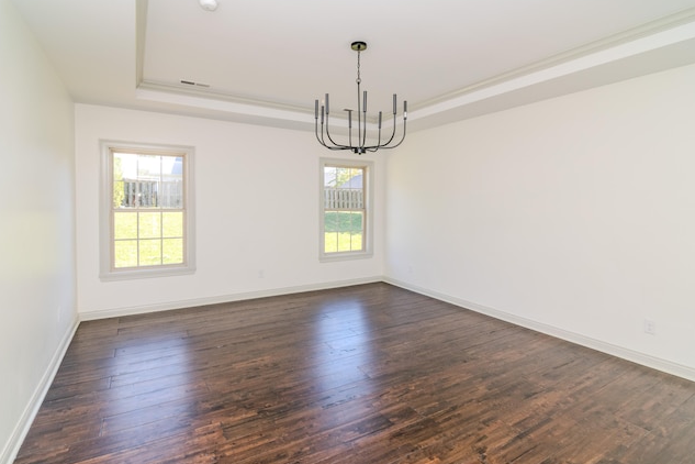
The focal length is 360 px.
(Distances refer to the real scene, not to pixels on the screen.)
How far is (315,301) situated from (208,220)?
1.85 metres

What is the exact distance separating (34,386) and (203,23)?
9.09 feet

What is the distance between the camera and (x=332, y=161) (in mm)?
5942

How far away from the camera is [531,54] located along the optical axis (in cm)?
315

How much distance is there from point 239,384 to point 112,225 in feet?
9.49

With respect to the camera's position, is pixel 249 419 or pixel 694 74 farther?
pixel 694 74

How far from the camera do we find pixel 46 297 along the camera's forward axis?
2808 mm

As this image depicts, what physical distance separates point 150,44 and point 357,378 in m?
3.20

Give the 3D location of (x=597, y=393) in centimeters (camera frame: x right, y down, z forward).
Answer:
(187, 120, 273)

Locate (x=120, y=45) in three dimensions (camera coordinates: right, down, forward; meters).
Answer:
(-1.66, -1.36, 2.66)

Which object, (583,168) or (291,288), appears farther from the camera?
(291,288)

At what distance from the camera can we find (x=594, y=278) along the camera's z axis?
3.59 m

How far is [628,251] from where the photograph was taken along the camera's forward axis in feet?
10.9

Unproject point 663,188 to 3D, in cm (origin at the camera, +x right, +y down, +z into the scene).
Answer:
(266, -36, 308)

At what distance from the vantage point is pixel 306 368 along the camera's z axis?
3.08 metres

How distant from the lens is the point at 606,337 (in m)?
3.51

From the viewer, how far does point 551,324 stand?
396 centimetres

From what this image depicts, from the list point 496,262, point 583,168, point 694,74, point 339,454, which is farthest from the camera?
point 496,262

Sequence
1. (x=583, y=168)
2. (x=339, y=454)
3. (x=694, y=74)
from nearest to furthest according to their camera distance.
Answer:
(x=339, y=454), (x=694, y=74), (x=583, y=168)

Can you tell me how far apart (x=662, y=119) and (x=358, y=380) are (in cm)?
332

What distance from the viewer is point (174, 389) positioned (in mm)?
2714

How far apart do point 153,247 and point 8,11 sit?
3149mm

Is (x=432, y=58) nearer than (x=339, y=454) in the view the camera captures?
No
